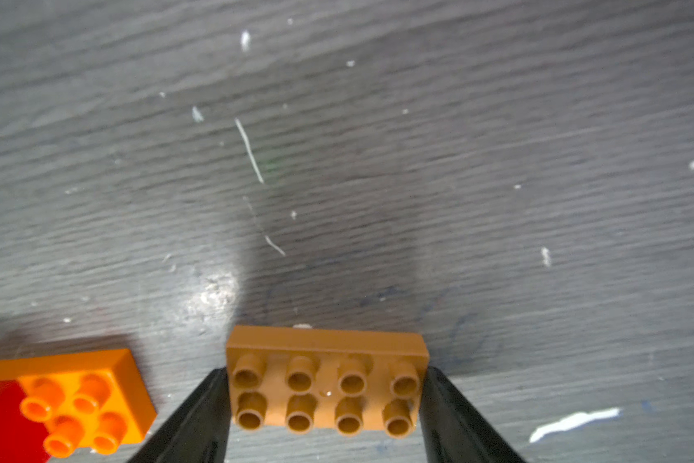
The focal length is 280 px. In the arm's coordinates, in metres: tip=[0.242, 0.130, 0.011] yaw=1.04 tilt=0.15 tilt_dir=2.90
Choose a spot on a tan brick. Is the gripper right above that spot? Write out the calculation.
Tan brick: at (325, 376)
Where the gripper would land: (335, 380)
Error right in the picture: about -0.003 m
Error up in the picture: about 0.007 m
Picture right, in the arm's axes = (cos(yaw), sin(yaw)) = (cos(1.04), sin(1.04)) = (0.506, 0.862)
Picture up, in the arm's axes = (-sin(yaw), cos(yaw)) = (-0.862, 0.506)
Move = error right * picture right + error up * picture up = -0.003 * (0.506, 0.862) + 0.007 * (-0.862, 0.506) = (-0.008, 0.001) m
Target = tip + move = (0.242, 0.130) + (-0.008, 0.001) = (0.234, 0.131) m
Length of the move = sqrt((-0.008)^2 + 0.001^2) = 0.008 m
Lined up (within 0.02 m)? 0.008 < 0.02, so yes
